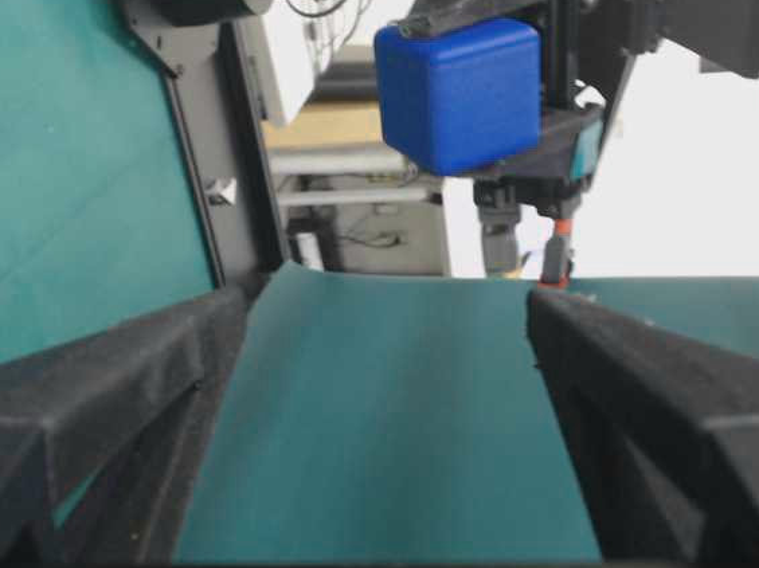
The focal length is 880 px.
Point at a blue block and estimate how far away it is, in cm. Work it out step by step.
Pixel: (460, 90)
Edges: (380, 104), (540, 92)
Span in pixels = sqrt((540 - 380)**2 + (104 - 92)**2) = 160 px
True span ~ 5.0 cm
Distance = focal length * true span / span in pixels = 880 * 5.0 / 160 = 27.5 cm
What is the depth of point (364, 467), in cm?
64.4
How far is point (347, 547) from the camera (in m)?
0.588
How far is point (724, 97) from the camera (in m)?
2.230
